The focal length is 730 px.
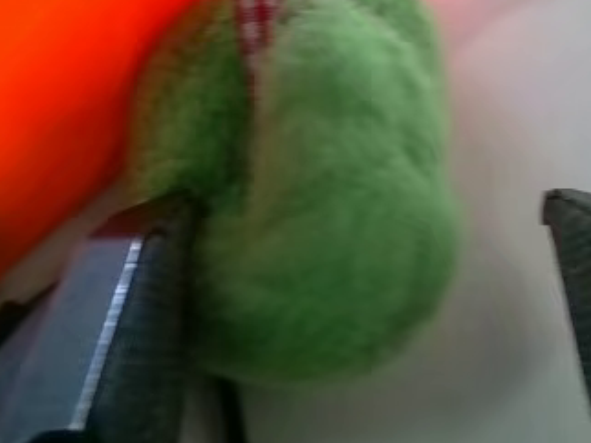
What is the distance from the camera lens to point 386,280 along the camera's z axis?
8.0 cm

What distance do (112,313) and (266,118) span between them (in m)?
0.03

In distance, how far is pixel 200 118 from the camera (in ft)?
0.31

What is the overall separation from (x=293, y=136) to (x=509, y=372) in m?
0.04

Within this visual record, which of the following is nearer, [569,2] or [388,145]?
[388,145]

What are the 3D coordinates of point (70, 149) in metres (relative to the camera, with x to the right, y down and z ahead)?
(-0.032, -0.010, 0.104)

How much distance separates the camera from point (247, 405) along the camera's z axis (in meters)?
0.10

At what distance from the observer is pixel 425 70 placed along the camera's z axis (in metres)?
0.09

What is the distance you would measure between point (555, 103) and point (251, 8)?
0.06 m

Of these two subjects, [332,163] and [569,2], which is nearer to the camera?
[332,163]

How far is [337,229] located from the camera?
3.11 inches

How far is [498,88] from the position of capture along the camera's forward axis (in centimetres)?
12.9

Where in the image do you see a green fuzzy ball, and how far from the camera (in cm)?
[313, 191], 7.9 cm

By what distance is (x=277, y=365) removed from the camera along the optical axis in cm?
8.4

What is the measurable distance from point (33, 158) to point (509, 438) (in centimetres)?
7.2

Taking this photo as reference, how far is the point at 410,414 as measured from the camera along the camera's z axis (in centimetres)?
9.6

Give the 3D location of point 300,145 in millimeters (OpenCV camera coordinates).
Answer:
(1, -8, 80)
